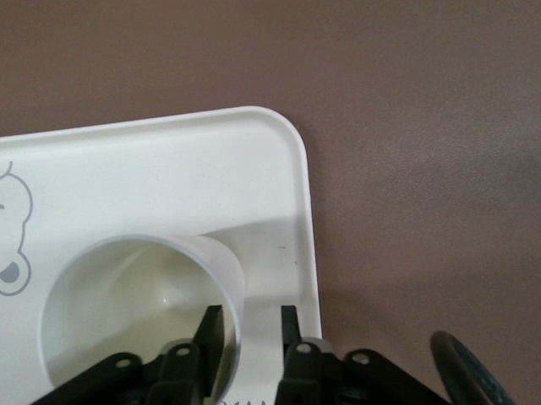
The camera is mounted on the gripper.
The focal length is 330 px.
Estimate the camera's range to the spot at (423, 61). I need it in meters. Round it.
0.19
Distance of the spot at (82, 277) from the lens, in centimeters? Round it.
15
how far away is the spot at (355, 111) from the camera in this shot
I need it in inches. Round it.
8
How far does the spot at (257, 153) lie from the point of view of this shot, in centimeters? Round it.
19
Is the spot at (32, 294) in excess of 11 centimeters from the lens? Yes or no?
yes
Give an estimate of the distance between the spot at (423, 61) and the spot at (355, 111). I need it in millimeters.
49
